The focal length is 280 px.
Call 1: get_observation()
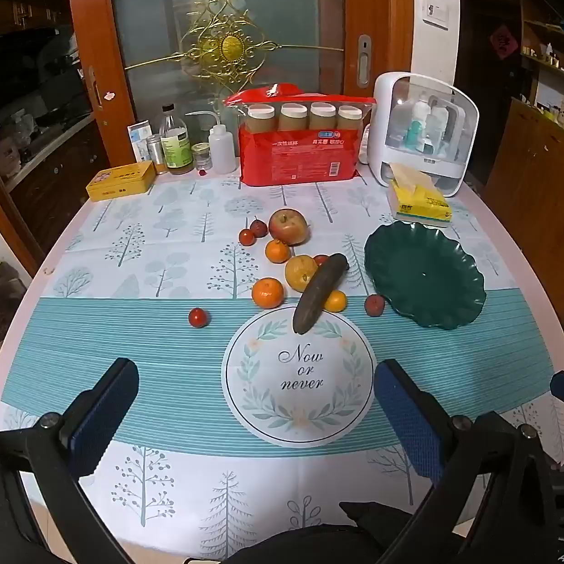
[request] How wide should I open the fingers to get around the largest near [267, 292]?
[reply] About 4.8 centimetres, judging by the image.
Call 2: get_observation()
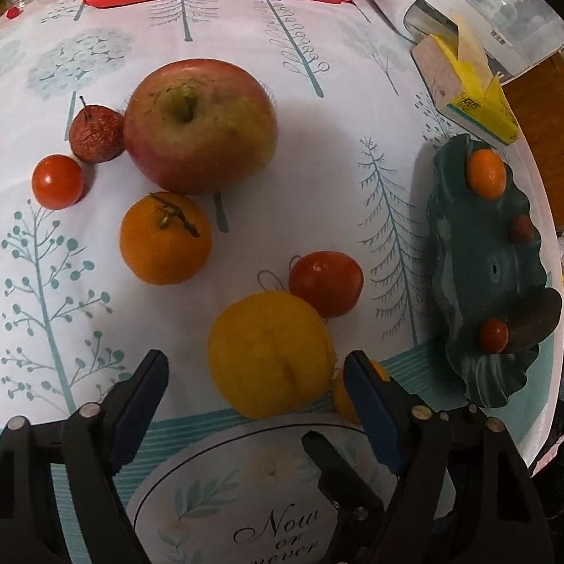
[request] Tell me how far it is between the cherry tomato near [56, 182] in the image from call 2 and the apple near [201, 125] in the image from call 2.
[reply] Looks like 7.4 centimetres.
